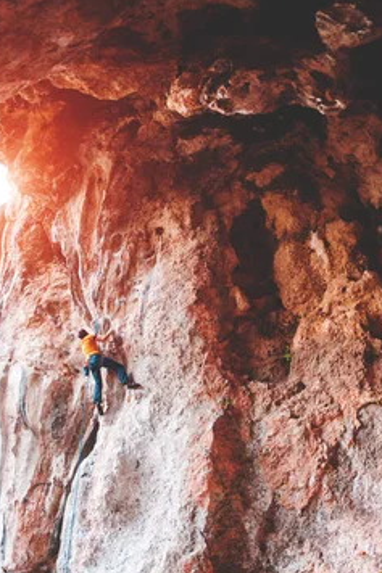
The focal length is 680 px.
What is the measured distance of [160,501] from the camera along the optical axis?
13363mm

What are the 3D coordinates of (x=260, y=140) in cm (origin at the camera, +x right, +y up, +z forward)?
(145, 303, 1473)

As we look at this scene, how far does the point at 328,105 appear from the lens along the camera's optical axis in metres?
12.0

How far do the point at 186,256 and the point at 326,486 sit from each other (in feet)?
18.5

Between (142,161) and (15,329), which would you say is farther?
(15,329)

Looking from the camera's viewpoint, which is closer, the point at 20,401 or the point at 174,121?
the point at 174,121

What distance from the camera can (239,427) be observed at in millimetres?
13440

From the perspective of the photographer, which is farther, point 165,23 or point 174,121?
point 174,121

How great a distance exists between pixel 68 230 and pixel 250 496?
7.93 metres

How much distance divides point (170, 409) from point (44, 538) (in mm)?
4688

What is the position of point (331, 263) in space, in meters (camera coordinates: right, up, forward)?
(2.88, 0.46, 14.14)

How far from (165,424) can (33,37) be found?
7895 millimetres

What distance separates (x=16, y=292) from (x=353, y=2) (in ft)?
40.5

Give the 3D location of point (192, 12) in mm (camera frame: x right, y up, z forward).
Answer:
(25, 4137, 10894)

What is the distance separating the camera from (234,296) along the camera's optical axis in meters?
14.7

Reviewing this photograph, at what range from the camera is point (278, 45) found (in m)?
11.6

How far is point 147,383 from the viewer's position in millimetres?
14664

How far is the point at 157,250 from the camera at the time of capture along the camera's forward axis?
15342 millimetres

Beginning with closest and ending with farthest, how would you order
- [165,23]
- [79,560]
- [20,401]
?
[165,23], [79,560], [20,401]

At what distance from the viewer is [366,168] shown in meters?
14.2

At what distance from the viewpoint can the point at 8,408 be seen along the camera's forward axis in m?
17.1

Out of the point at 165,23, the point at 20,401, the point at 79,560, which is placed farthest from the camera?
the point at 20,401

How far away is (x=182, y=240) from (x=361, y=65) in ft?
16.4
